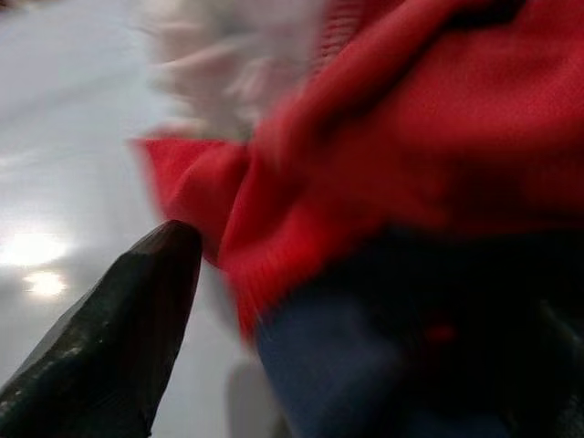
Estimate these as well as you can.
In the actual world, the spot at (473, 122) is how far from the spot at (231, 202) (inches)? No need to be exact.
2
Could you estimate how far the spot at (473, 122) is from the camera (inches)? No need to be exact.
2
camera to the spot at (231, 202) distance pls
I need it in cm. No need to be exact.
9
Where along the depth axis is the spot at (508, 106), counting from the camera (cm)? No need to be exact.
5
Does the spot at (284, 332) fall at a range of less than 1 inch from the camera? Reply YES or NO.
NO
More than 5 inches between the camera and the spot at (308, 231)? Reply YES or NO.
NO
